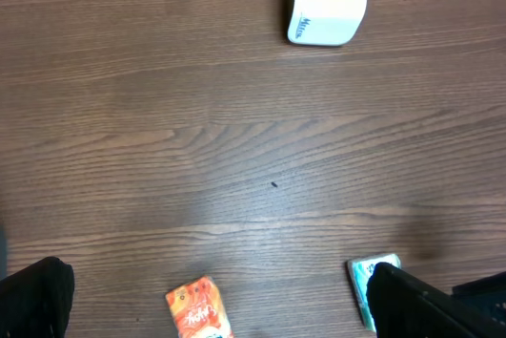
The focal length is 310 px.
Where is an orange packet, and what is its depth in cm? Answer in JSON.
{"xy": [194, 300], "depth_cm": 32.3}
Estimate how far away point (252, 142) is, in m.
0.40
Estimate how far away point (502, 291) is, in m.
0.24
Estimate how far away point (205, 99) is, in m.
0.41
